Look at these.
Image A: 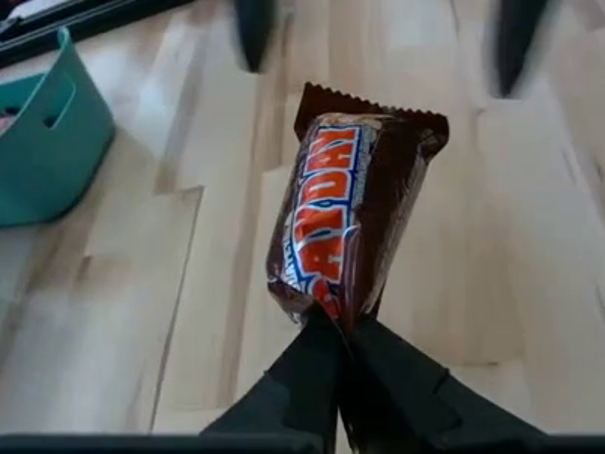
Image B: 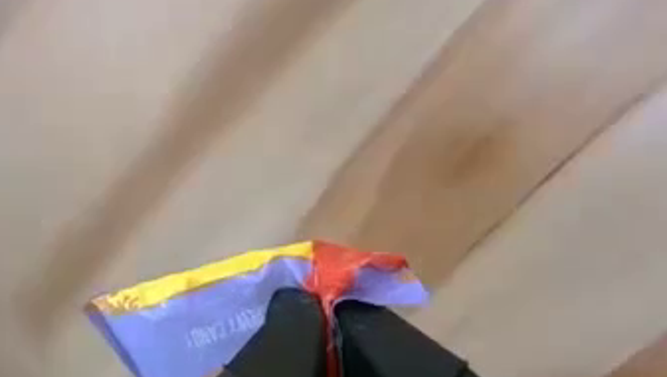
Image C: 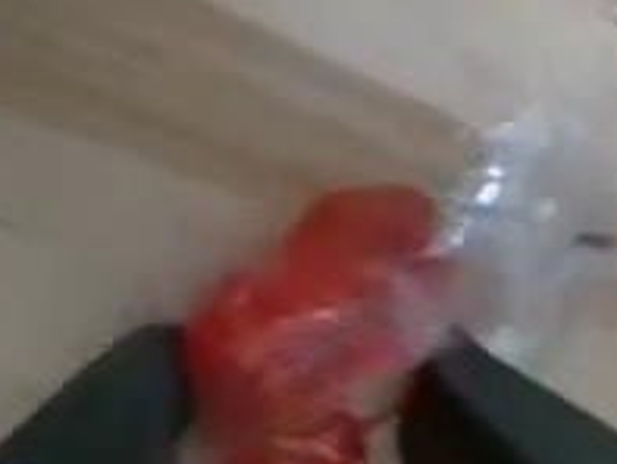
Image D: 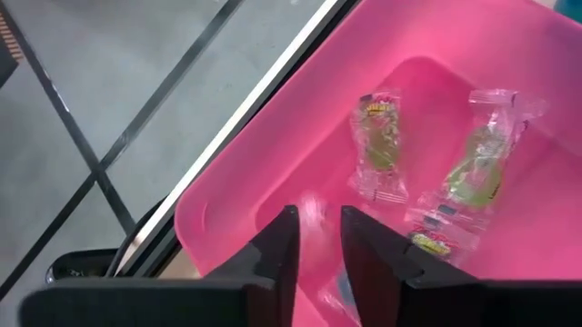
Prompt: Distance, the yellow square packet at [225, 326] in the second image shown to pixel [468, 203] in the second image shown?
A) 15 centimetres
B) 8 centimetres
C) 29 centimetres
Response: B) 8 centimetres

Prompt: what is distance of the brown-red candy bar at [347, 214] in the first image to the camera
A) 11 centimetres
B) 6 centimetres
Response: A) 11 centimetres

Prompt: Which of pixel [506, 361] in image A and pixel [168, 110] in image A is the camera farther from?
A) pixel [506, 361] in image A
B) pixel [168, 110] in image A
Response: B) pixel [168, 110] in image A

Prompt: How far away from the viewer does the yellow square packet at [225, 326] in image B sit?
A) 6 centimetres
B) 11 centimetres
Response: B) 11 centimetres

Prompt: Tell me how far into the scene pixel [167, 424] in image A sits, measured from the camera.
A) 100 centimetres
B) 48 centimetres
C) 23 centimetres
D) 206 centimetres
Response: C) 23 centimetres

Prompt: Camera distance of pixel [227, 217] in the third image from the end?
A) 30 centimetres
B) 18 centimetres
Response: B) 18 centimetres

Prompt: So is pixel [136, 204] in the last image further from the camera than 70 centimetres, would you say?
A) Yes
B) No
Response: A) Yes

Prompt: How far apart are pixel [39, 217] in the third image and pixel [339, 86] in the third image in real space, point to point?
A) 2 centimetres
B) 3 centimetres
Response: B) 3 centimetres

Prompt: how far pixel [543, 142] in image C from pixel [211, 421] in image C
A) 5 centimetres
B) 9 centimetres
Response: A) 5 centimetres

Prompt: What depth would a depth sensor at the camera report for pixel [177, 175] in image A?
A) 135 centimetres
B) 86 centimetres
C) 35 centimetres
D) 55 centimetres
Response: C) 35 centimetres

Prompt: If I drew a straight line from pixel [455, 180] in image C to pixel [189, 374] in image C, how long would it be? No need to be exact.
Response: 3 centimetres.

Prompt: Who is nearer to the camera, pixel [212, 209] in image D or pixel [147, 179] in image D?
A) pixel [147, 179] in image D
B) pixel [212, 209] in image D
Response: B) pixel [212, 209] in image D

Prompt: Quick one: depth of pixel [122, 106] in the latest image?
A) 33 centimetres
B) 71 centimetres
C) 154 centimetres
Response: C) 154 centimetres

